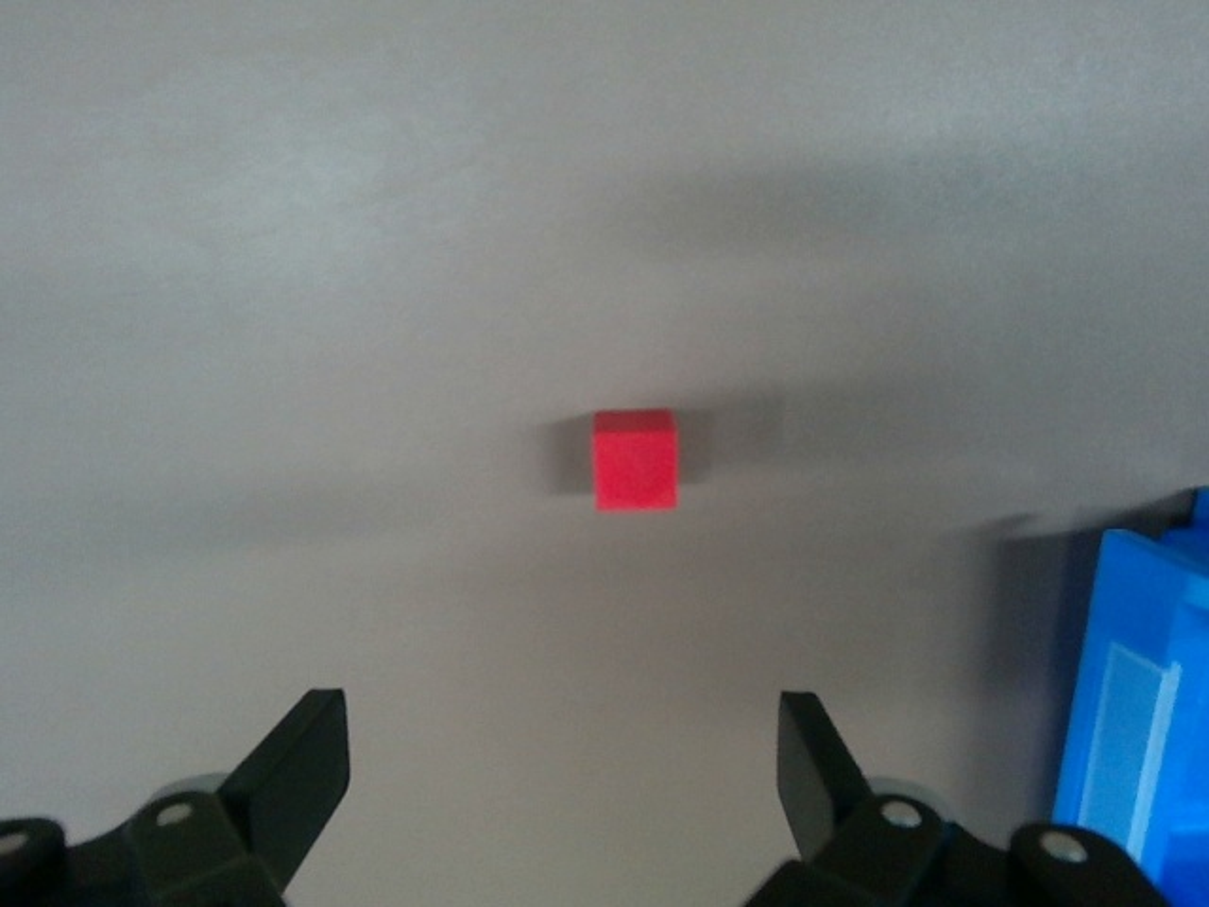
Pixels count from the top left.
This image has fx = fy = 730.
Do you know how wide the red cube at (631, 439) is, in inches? 1.4 inches
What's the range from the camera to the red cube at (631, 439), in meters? 0.301 meters
